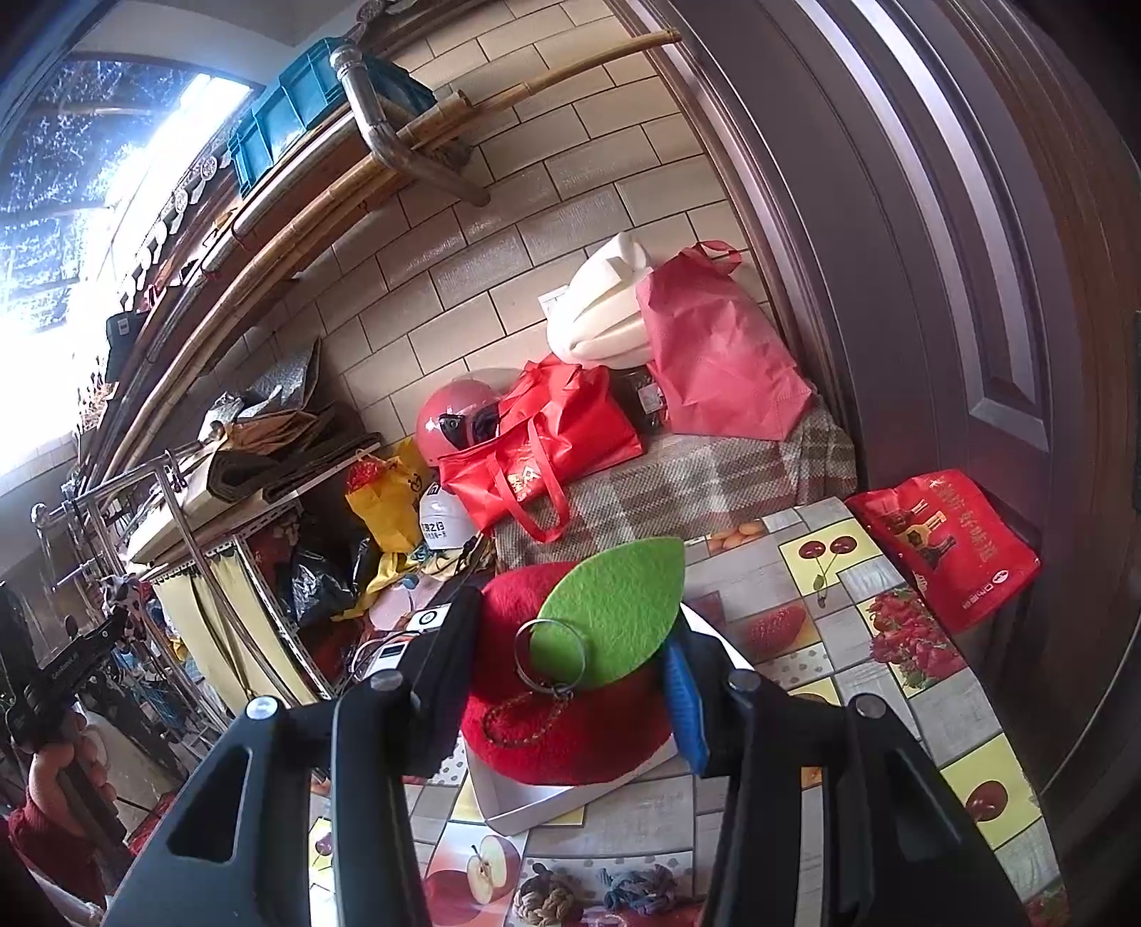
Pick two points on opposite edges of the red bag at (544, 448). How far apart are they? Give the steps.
Actual span ≈ 39.5 cm
Edge pixels: (473, 520), (608, 384)
Apparent span = √((608 - 473)² + (520 - 384)²) = 192 px
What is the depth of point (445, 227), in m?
1.03
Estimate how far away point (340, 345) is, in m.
1.21
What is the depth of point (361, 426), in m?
1.29
